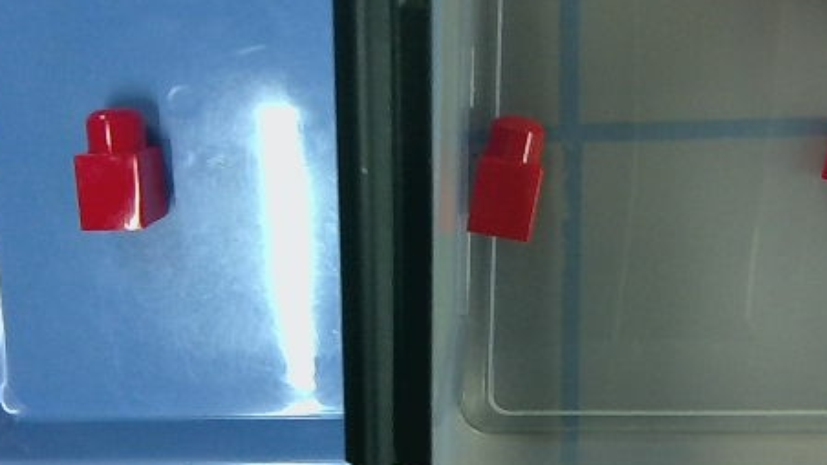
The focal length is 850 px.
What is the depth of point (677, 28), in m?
0.422
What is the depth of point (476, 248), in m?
0.437
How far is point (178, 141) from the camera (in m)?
0.427
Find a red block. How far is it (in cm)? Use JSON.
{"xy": [118, 171], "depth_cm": 39.9}
